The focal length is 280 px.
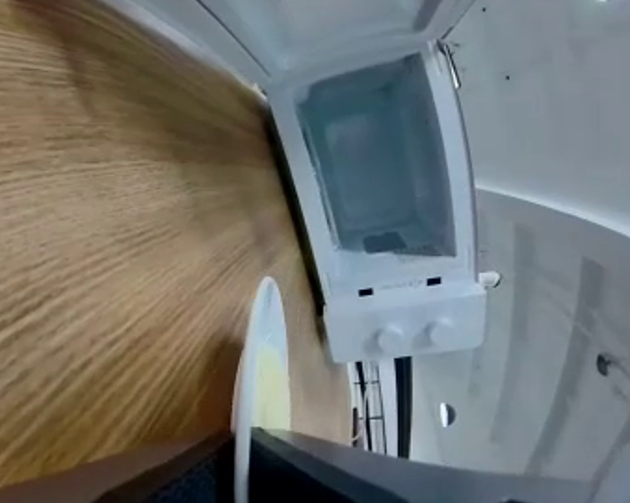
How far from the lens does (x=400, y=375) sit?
132.8 cm

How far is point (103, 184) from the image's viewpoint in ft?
0.283

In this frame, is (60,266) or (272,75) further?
(272,75)

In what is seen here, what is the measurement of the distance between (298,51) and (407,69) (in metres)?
0.170

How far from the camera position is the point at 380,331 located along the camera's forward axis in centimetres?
42.8

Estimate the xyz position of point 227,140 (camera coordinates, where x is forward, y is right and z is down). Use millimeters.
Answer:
(238, -73, -102)

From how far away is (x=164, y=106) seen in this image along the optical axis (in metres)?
0.144

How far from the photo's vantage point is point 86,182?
0.256ft

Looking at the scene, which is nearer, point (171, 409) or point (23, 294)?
point (23, 294)

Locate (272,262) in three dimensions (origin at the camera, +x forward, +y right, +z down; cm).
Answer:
(28.4, -4.3, 1.1)

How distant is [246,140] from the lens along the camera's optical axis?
0.976ft

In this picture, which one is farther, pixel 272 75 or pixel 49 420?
pixel 272 75

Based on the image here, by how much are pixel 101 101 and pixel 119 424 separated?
13.1 centimetres

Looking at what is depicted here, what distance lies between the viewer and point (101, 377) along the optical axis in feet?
0.213

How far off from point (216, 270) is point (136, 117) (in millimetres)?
96

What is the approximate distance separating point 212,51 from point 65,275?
0.762ft

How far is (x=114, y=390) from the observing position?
68 millimetres

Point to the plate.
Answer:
(253, 364)
